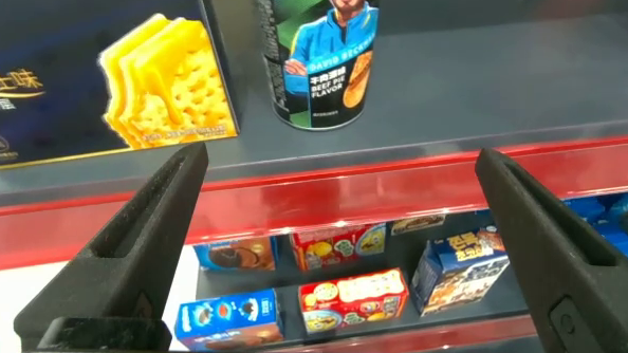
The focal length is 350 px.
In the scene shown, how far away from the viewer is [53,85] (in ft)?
0.57

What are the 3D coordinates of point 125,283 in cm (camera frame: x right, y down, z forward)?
(-4.1, 2.3, 7.4)

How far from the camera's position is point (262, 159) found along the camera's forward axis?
206mm

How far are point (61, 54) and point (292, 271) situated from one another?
462mm

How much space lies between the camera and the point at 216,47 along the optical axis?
0.18 metres

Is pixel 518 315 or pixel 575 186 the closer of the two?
pixel 575 186

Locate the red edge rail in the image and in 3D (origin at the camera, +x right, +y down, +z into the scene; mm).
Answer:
(335, 198), at (13, 13, 211)

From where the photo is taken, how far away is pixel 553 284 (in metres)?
0.08

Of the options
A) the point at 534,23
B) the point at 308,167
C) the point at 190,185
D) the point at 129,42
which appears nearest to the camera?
the point at 190,185

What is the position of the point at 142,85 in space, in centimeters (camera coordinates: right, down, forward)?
(-9.2, -4.9, 18.3)

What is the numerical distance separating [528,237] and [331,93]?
13.6 centimetres

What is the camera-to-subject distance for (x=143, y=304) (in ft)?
0.27

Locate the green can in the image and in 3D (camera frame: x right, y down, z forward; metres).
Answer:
(319, 55), at (0.003, -0.065, 0.185)

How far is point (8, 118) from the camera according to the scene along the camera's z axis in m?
0.18

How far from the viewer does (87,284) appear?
2.82 inches

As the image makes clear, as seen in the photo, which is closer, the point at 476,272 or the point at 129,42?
the point at 129,42

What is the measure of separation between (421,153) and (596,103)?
136mm

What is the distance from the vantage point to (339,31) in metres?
0.18

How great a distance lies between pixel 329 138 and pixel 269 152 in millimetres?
39
